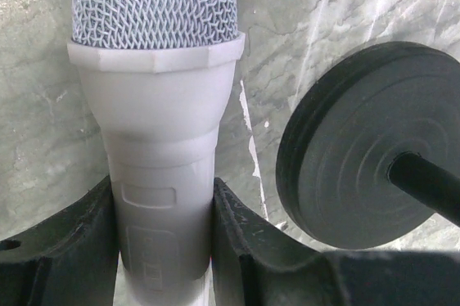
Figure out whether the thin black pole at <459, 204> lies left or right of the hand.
right
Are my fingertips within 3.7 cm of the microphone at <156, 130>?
nope
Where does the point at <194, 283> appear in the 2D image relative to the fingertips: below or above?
below
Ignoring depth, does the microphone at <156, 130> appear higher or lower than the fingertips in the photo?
higher
